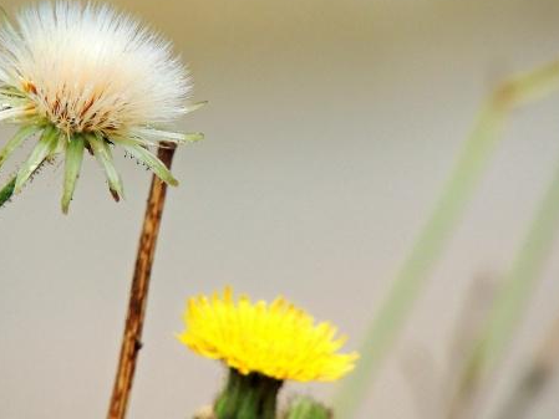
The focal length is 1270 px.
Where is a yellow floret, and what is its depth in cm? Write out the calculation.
Pixel: (264, 338)
Edges: (183, 316), (354, 362)
Span in pixels = sqrt((354 - 183)^2 + (362 - 316)^2) = 177 px
Real span ≈ 2.0 cm
Depth = focal length * real span / span in pixels = 1270 * 2.0 / 177 = 14.4 cm
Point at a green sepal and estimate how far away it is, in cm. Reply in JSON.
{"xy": [71, 168], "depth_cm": 14.1}
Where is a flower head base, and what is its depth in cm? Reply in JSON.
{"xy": [81, 90], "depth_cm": 14.3}
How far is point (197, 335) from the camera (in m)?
0.141
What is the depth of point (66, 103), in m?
0.141
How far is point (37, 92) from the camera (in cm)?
14.2
